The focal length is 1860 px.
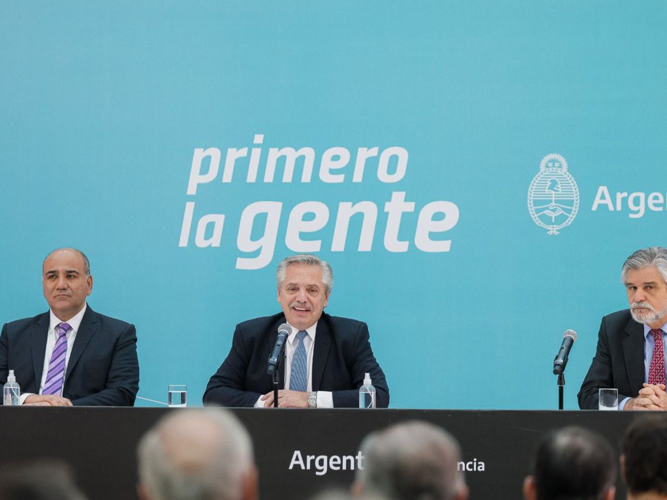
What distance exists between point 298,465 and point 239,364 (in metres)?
2.27

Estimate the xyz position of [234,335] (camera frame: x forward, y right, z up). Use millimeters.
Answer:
(8882, -474, -408)

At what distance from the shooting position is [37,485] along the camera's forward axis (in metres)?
4.07

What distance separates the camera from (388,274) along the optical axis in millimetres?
10047

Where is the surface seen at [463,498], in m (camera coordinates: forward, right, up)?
(3.17, 0.22, -0.43)

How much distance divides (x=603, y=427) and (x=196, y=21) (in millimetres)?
4574

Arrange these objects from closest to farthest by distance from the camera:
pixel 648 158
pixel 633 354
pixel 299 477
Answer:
pixel 299 477
pixel 633 354
pixel 648 158

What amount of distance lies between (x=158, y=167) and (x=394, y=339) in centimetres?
159

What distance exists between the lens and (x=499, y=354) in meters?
9.98

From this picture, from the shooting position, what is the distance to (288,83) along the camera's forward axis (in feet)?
33.4

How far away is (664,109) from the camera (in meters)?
9.90

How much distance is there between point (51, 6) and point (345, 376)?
2.96m

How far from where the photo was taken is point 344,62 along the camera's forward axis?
10148mm

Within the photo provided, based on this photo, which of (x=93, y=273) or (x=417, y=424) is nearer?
(x=417, y=424)

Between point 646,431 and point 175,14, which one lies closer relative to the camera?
point 646,431

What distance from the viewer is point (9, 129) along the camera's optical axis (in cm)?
1026

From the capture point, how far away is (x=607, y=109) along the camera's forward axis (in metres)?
9.93

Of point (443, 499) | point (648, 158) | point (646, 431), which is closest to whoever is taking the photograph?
point (443, 499)

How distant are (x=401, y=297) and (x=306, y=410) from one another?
11.4ft

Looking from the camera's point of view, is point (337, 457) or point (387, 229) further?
point (387, 229)

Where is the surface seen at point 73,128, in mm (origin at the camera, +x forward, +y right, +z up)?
(10233, -1434, 669)

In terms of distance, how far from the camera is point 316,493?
644 centimetres

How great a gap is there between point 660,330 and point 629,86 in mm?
1963
